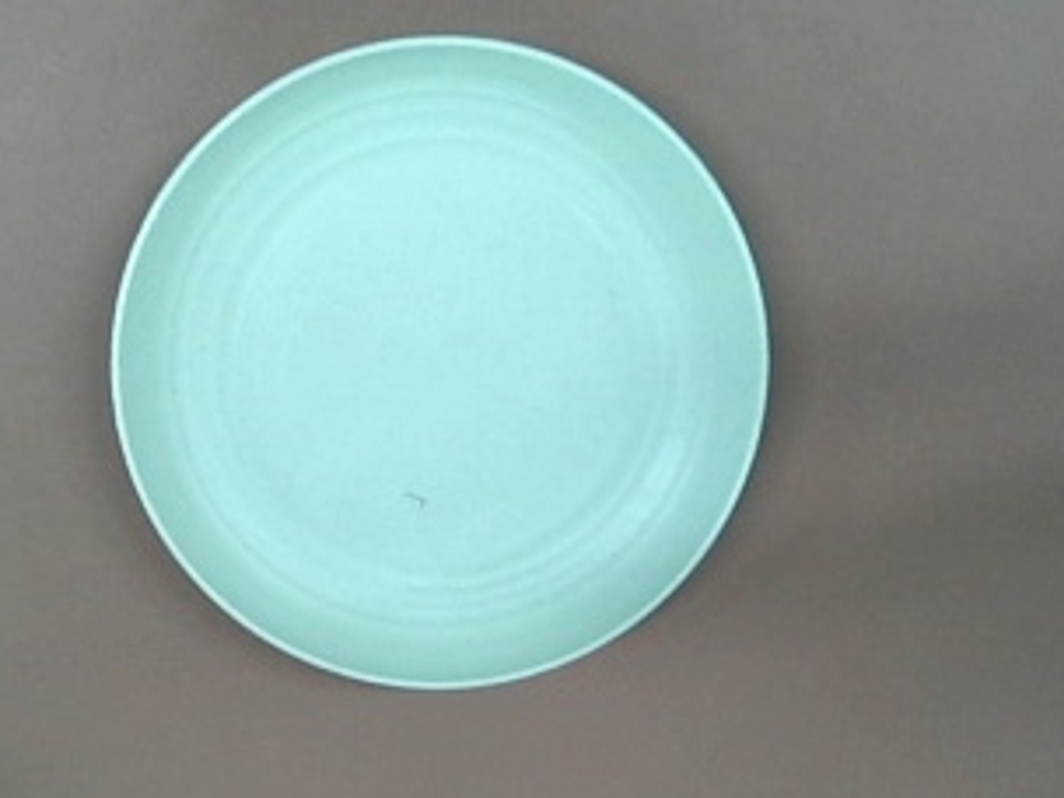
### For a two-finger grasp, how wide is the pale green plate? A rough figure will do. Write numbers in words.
Nine inches.

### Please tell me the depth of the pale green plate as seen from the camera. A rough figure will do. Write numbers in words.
Nineteen inches.

